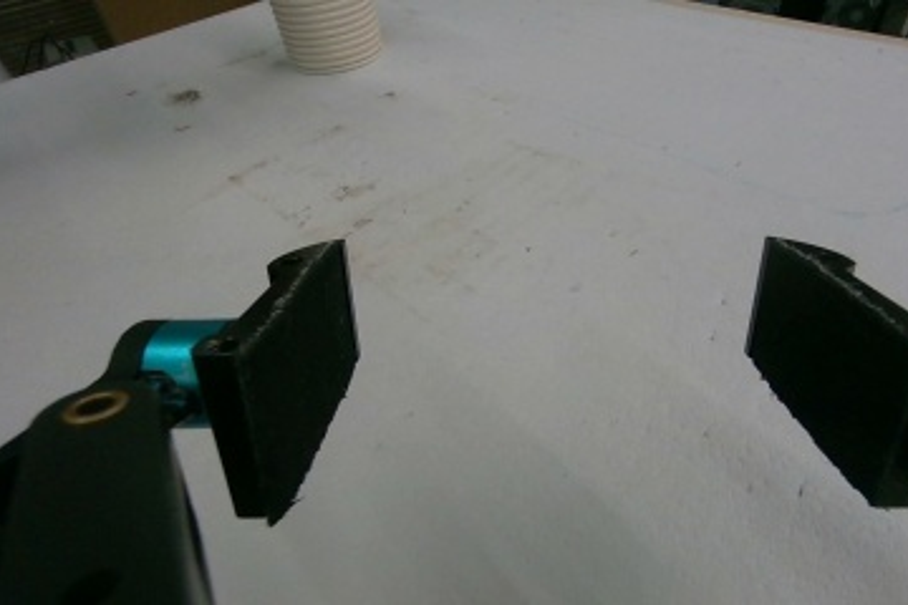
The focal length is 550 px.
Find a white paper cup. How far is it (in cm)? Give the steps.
Pixel: (329, 28)
Edges: (283, 36), (379, 36)
Apparent size = 379 - 283 = 96 px
Actual size ≈ 6.7 cm
Depth = focal length × actual size / apparent size = 550 × 6.7 / 96 = 38.4 cm
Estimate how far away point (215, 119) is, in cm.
36.0
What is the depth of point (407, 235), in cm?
25.1
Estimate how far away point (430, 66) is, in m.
0.39
